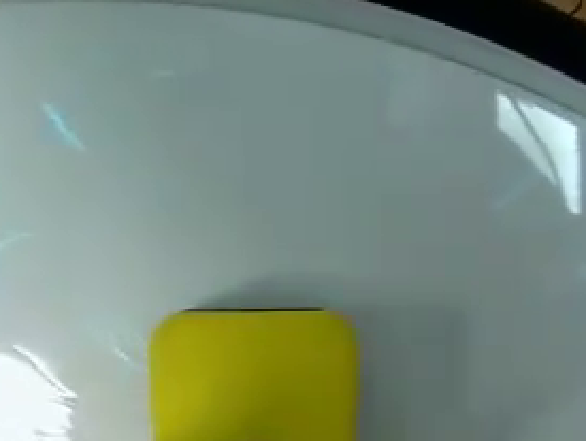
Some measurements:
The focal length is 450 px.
Depth estimate for point (565, 173), please. (in cm) Answer: 14.5
How far is point (101, 269) located from point (310, 288)? (in cm) Answer: 6.3
Estimate the camera's range to point (310, 288). (in cm) Answer: 12.9
Can you tell how far point (20, 111) is from the camera? (in cm) Answer: 13.3
Distance, point (20, 111) to point (184, 118)? (in cm) Answer: 6.0
Find the real distance, not the image one, between point (101, 301) and point (15, 190). (in cm) Answer: 4.9
Point (184, 118) — depth? (in cm) Answer: 13.6
